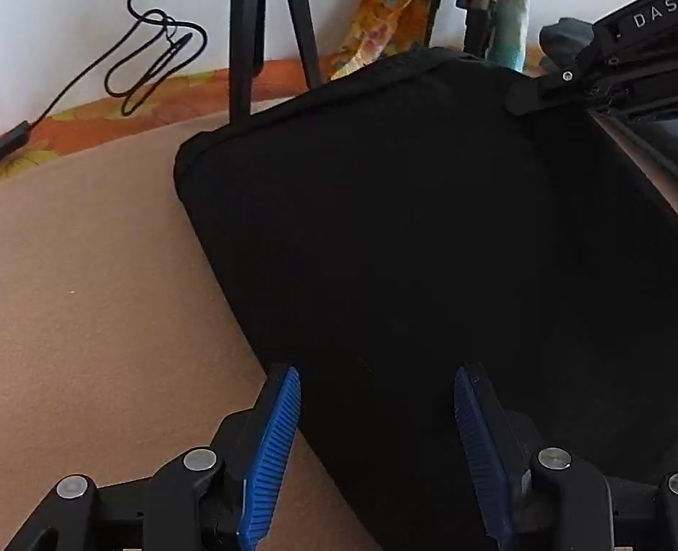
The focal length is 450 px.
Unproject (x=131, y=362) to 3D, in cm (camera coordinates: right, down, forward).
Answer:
(-9.1, 3.8, 17.7)

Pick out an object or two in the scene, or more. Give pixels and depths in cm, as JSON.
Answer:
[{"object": "black pants", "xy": [458, 242], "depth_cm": 17.7}]

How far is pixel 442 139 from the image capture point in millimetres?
204

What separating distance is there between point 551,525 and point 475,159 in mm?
170

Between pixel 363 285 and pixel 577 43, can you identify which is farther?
pixel 577 43

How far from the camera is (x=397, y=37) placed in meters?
0.366

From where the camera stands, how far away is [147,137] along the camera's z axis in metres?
0.286

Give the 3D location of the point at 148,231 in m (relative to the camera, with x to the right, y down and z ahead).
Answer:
(-0.105, -0.023, 0.227)

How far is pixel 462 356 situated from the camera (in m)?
0.152

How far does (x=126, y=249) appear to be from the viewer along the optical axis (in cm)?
21.9

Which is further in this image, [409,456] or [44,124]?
[44,124]

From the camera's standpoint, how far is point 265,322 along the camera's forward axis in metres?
0.180

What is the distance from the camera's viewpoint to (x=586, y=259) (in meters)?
0.163

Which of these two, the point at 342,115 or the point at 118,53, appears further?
the point at 118,53

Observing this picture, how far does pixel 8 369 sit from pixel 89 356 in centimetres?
5.0

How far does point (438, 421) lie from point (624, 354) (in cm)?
7.8

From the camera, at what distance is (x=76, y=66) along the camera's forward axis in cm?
30.9

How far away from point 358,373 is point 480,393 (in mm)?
63
